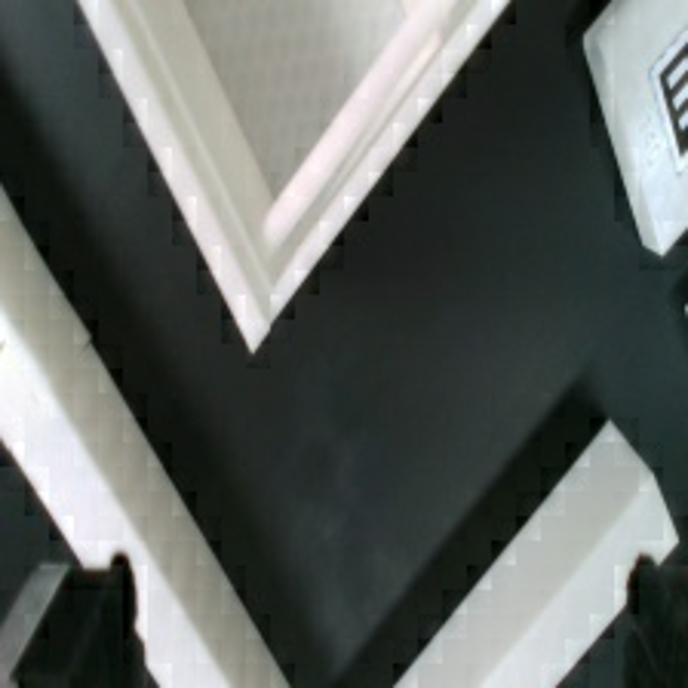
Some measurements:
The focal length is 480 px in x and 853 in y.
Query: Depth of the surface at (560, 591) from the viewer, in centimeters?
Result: Approx. 18.3 cm
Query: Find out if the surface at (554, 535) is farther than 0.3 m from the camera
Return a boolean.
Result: False
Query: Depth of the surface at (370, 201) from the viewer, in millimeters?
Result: Approx. 187 mm
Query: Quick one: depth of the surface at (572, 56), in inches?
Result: Approx. 7.1 in
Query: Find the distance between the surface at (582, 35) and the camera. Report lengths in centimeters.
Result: Approx. 18.0 cm
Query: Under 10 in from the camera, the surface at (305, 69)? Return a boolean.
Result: True
